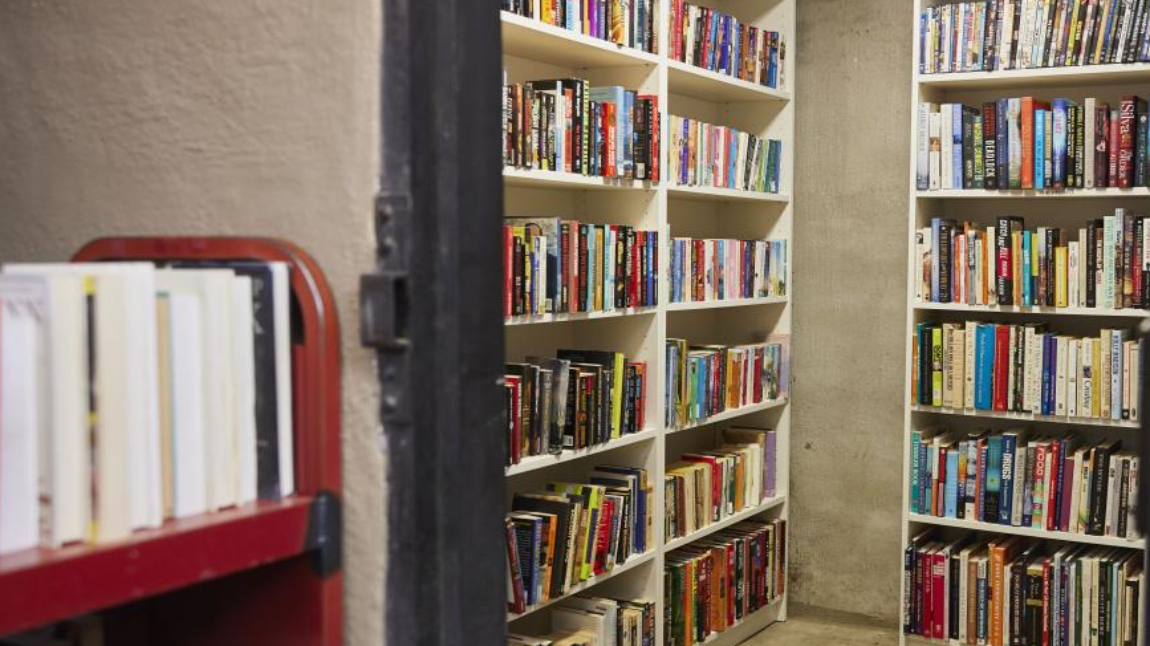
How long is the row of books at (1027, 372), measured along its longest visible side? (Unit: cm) 67 centimeters.
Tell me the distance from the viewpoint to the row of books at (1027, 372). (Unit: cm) 467 centimeters.
